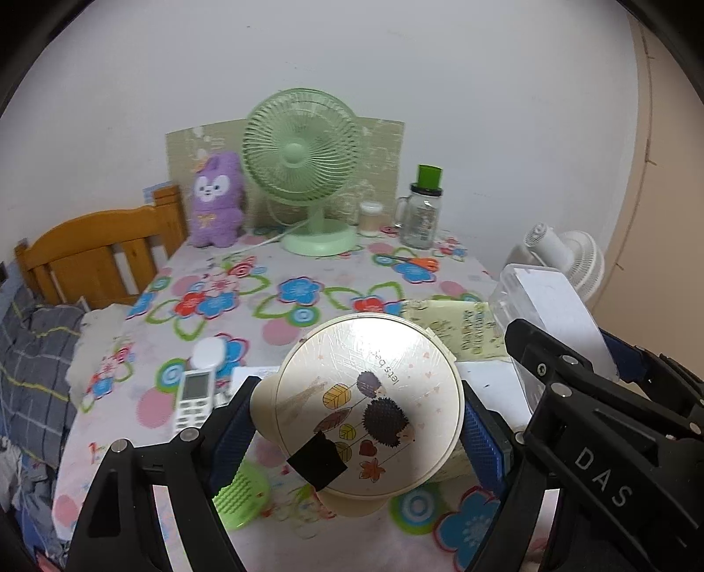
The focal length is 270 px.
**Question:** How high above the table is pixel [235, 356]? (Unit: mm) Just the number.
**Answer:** 0

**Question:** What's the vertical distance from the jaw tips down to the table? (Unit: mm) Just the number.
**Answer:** 144

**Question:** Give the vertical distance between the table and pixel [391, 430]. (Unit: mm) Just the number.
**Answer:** 163

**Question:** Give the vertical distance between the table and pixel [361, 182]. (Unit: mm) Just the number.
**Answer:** 111

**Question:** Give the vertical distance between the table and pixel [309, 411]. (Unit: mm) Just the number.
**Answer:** 165

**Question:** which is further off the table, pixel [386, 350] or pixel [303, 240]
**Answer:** pixel [386, 350]

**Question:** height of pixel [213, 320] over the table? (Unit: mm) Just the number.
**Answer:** 0

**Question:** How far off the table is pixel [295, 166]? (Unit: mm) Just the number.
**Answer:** 186

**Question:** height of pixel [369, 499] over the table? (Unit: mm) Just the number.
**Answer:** 145

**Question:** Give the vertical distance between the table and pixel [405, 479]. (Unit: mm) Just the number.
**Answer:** 150

